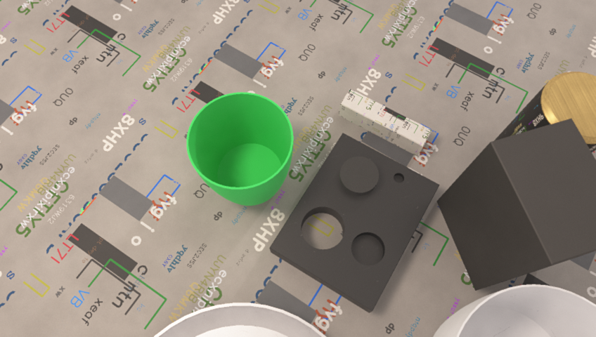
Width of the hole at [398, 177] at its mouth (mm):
10
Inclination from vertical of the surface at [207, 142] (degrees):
8
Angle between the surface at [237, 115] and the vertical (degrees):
7
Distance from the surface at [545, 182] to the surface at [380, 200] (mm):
157
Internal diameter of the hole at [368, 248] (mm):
31
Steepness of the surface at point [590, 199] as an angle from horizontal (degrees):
0
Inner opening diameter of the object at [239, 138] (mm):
89
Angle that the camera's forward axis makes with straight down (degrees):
21
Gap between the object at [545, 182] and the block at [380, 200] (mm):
7
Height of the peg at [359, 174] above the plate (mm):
10
